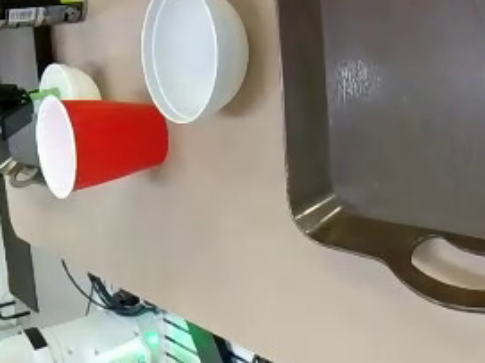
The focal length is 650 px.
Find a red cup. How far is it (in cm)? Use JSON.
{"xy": [93, 143], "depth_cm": 57.0}
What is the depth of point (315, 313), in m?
0.49
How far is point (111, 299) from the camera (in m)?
1.08
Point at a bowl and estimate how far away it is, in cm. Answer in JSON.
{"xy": [195, 50], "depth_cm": 53.8}
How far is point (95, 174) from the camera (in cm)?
58.7
